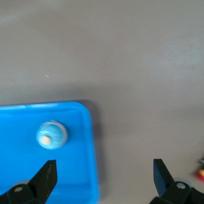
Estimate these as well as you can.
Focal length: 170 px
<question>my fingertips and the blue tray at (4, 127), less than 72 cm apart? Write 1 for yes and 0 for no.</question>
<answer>1</answer>
